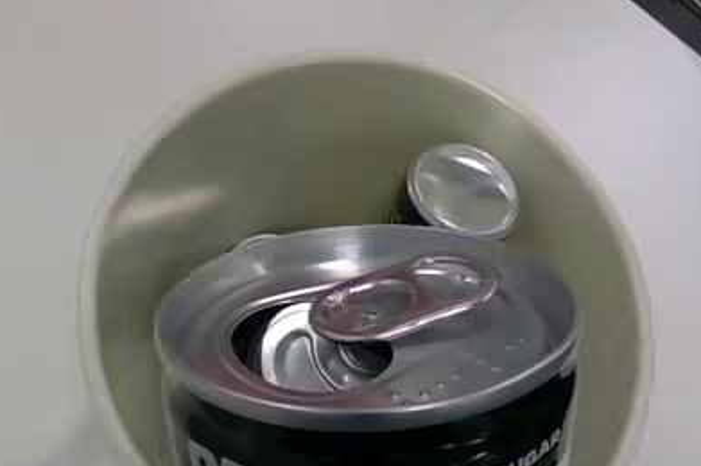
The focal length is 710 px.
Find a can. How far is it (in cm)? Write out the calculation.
Pixel: (458, 187)
Edge pixels: (405, 179), (516, 198)
Span in pixels = √((516 − 405)² + (198 − 179)²) = 113 px
Physical span ≈ 5.1 cm
Distance = focal length × physical span / span in pixels = 710 × 5.1 / 113 = 32.0 cm
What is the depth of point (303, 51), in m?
0.57
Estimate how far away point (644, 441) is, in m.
0.51
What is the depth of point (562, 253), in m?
0.31
